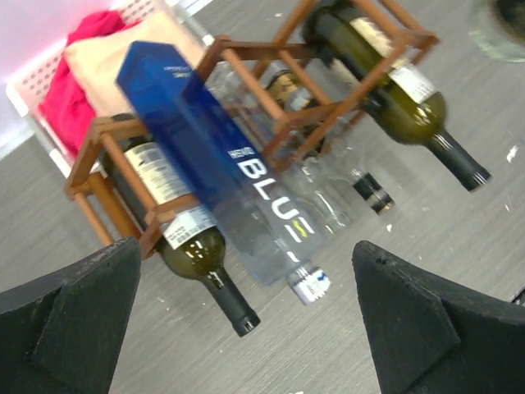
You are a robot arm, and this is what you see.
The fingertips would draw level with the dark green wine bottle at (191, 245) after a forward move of 12.6 cm.
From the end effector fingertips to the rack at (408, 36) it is 32.6 cm.
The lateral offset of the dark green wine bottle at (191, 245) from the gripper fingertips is 6.1 cm left.
